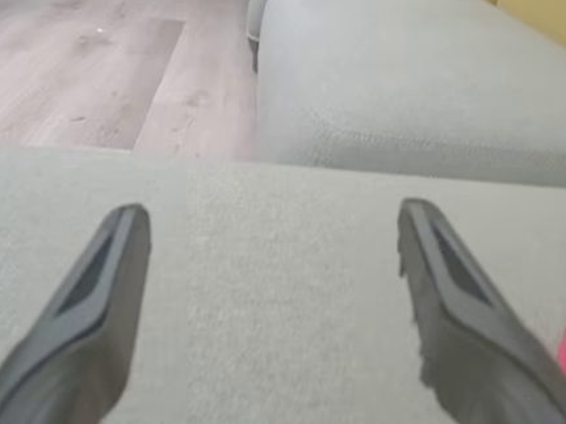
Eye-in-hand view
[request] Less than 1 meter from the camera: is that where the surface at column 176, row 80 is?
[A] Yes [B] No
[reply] B
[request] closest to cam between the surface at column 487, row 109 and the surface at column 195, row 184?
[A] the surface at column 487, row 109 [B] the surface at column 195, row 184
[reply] B
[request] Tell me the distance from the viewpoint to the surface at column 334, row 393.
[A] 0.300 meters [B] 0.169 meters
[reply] A
